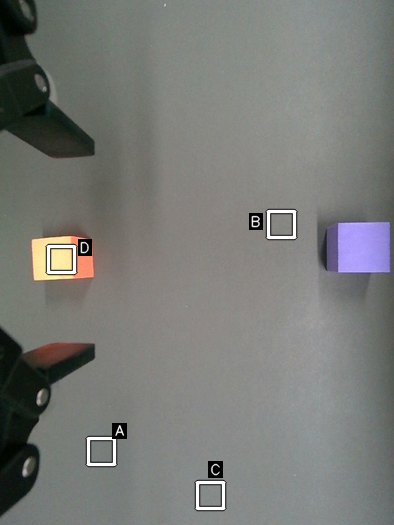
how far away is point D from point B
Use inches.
12.6 inches
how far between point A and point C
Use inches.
7.2 inches
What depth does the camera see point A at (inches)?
19.9 inches
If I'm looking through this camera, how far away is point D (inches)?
17.8 inches
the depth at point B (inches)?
18.0 inches
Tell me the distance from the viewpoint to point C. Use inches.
18.8 inches
